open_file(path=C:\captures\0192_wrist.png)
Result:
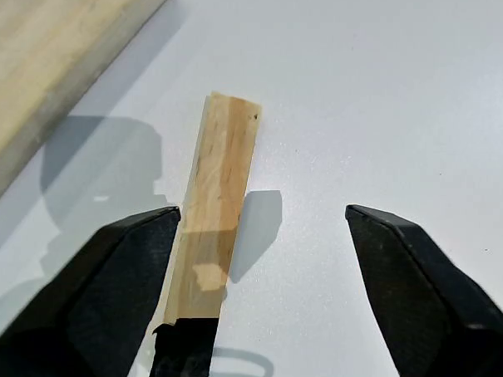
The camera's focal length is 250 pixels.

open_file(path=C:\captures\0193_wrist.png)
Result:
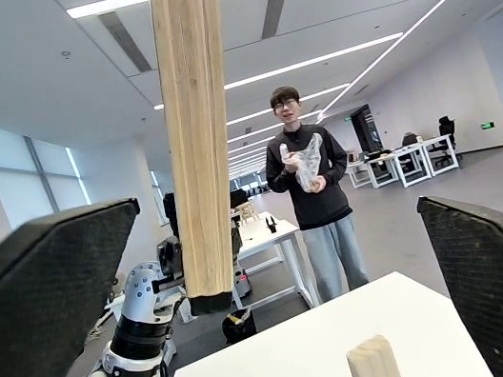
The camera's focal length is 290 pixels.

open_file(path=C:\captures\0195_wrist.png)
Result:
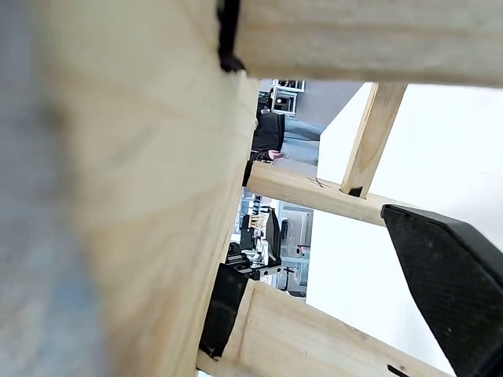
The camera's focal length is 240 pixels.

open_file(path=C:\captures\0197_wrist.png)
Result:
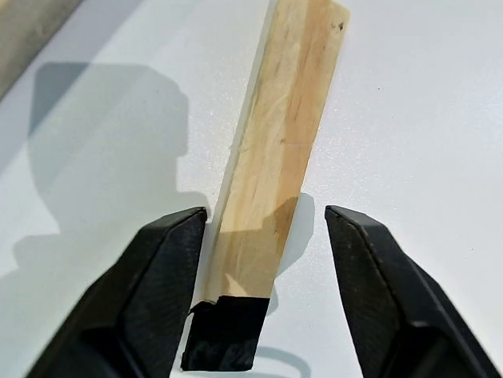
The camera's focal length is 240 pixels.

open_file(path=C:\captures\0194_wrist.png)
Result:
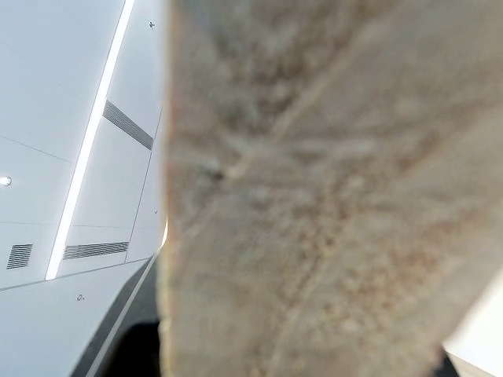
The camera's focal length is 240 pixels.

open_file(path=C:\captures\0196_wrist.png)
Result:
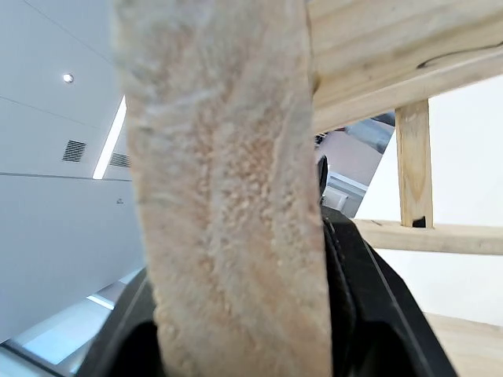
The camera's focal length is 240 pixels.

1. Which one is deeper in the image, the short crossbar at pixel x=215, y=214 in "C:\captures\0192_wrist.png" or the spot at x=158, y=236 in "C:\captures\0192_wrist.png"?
the short crossbar at pixel x=215, y=214 in "C:\captures\0192_wrist.png"
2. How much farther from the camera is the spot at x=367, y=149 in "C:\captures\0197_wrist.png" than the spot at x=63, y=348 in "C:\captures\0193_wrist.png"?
5 centimeters
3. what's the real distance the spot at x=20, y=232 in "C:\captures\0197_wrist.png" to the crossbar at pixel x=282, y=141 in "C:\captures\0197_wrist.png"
11 centimeters
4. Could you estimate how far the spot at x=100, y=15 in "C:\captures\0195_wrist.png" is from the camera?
3 centimeters
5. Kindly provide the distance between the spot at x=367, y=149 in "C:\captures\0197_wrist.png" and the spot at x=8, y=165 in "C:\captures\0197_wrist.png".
15 centimeters
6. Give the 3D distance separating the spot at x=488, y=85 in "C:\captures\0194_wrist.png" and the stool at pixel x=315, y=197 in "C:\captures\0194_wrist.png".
4 centimeters
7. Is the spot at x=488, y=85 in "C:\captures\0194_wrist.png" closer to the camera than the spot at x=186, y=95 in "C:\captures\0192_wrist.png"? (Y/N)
Y
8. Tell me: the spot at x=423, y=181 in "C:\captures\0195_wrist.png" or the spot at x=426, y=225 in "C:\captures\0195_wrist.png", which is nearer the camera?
the spot at x=426, y=225 in "C:\captures\0195_wrist.png"
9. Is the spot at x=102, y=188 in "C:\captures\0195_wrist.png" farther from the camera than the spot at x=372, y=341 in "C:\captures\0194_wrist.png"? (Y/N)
N
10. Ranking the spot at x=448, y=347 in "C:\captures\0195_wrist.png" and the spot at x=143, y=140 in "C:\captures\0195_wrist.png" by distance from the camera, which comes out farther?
the spot at x=448, y=347 in "C:\captures\0195_wrist.png"
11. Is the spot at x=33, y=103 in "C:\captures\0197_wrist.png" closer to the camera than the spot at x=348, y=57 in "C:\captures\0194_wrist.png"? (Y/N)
N
